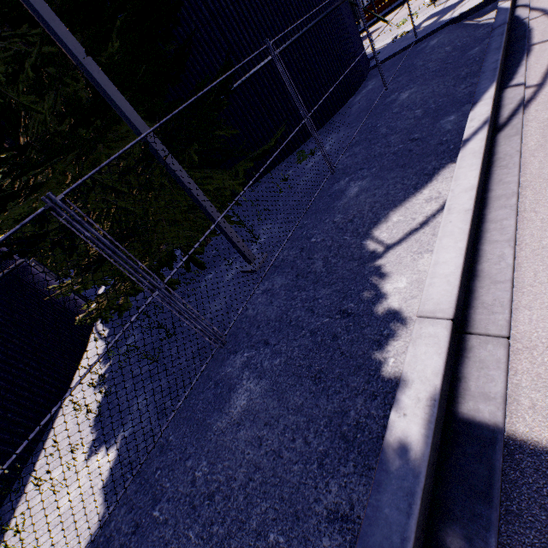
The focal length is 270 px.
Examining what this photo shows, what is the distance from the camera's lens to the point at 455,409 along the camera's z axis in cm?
233

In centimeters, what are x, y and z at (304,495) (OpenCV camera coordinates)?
(30, 222, 274)

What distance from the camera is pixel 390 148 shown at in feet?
20.8

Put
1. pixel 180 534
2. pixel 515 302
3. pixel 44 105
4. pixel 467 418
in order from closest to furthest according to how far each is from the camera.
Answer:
pixel 467 418
pixel 515 302
pixel 180 534
pixel 44 105

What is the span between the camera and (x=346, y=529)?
7.91 ft

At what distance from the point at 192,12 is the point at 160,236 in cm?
710

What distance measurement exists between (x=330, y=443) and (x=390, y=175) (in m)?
5.03

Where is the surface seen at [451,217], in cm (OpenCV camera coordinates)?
(231, -74, 357)

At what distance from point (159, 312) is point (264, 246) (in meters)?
3.11

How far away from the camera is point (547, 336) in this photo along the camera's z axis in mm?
2385

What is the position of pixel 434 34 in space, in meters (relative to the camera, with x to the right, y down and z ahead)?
(6.51, -9.71, 11.12)

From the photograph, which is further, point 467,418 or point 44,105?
point 44,105

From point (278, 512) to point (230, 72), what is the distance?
6410 mm

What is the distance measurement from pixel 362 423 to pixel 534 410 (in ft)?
4.75

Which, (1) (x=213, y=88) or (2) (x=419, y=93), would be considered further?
(2) (x=419, y=93)

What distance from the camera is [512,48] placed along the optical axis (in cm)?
644

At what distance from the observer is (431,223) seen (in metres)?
4.38

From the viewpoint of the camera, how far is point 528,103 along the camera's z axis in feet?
15.7

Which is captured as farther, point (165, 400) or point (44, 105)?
point (44, 105)

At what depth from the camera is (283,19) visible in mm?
9297

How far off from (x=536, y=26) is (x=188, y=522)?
1203 cm

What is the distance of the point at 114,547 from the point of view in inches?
126

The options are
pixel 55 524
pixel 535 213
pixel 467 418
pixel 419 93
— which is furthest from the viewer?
pixel 419 93
